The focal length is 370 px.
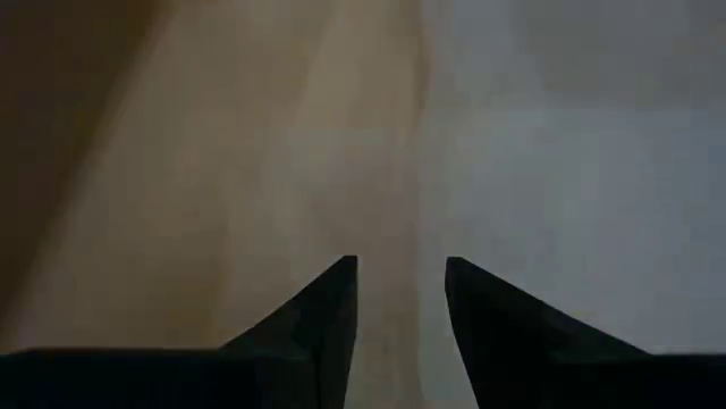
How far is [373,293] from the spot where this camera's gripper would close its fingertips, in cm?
4.3

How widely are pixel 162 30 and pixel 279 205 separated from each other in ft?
0.33

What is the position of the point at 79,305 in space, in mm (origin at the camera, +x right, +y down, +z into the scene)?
(-109, 37, 138)

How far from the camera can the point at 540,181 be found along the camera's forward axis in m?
0.17

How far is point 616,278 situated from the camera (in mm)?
159

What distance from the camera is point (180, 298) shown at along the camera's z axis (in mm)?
142

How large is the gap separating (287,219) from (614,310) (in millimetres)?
144

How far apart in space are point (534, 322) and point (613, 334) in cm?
11.8

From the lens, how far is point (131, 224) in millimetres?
147

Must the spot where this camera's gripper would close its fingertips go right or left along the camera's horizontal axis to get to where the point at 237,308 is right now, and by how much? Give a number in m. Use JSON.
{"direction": "left", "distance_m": 0.060}

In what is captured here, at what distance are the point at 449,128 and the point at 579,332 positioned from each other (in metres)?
0.12

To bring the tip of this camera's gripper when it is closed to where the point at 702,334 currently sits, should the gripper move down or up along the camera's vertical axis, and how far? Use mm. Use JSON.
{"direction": "down", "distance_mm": 35}

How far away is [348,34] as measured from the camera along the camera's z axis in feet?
0.58

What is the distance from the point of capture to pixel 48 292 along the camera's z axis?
0.452 ft

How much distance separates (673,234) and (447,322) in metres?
0.11

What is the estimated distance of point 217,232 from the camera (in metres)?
0.15

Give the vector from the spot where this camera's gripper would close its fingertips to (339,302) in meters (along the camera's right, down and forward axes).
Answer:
(-0.015, 0.000, -0.034)

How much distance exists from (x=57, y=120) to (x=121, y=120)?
0.03 m

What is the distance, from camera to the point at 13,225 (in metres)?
0.14

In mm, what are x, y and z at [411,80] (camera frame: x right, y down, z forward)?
(21, -60, 174)

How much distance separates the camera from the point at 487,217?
160mm

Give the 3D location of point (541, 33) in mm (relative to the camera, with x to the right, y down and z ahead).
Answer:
(90, -90, 188)
